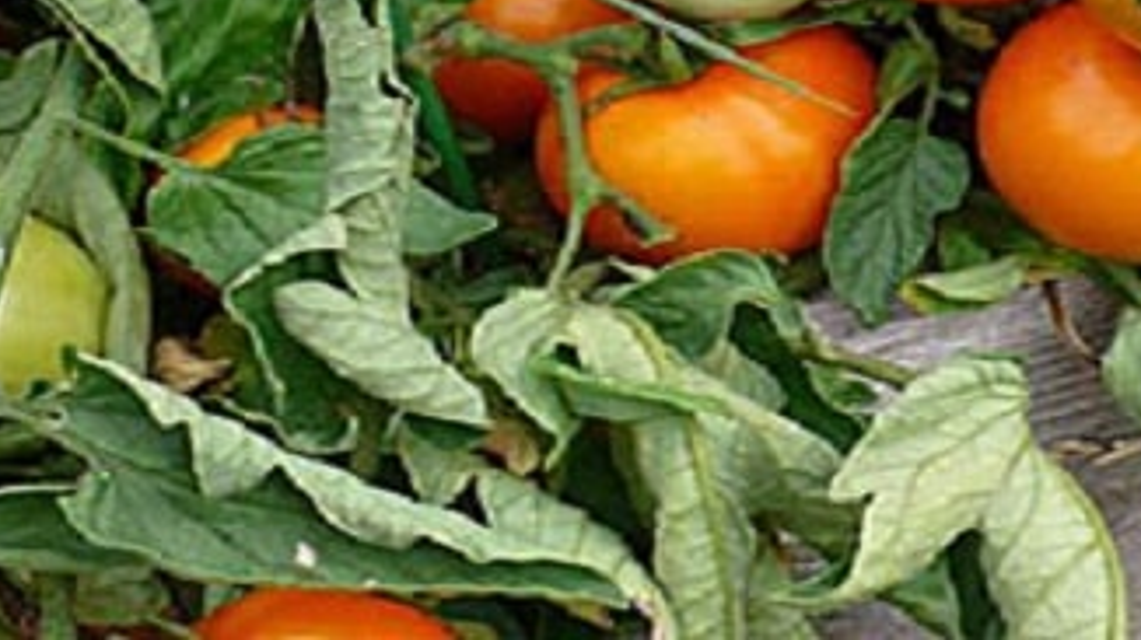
Real size comparison: the ripe orange tomato at (722, 148) versus the green leaf at (295, 508). Which is bigger? the green leaf
What depth does the camera see the green leaf at (295, 508) at? 0.761 m
Can you measure the green leaf at (295, 508) to the ripe orange tomato at (722, 148)? 0.158 m
